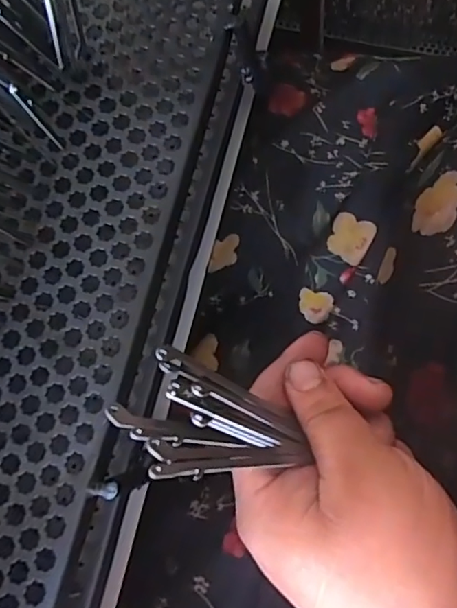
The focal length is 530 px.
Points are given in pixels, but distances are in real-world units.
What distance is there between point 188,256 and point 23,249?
0.07 m

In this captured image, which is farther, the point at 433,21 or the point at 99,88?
the point at 433,21

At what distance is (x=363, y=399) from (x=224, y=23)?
18.8 centimetres

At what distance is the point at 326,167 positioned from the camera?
0.35 m

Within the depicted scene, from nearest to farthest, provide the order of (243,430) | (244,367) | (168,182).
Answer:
(243,430) → (168,182) → (244,367)

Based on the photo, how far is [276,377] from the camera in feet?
0.74

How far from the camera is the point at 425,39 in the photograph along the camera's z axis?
77.9 centimetres

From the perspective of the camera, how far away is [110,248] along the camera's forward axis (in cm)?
24.5

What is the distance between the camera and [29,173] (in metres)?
0.26

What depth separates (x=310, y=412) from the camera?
0.21m

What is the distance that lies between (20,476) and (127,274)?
91 millimetres

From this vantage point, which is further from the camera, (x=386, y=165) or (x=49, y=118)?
(x=386, y=165)

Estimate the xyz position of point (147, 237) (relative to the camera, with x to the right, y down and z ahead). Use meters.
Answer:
(-0.035, -0.030, 0.243)

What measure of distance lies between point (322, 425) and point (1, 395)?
0.447 ft

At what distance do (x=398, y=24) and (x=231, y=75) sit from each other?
63.0 cm

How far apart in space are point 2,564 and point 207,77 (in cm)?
22.4

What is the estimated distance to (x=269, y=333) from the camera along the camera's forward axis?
0.40 m

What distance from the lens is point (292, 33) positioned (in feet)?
2.69

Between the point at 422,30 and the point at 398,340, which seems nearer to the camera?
the point at 398,340

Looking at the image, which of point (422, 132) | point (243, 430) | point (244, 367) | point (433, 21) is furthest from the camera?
point (433, 21)

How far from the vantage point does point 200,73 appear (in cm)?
25.0

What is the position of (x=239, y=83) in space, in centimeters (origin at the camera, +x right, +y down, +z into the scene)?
(0.6, -12.4, 29.0)

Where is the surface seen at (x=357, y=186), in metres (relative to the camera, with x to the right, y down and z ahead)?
(0.083, -0.075, 0.329)
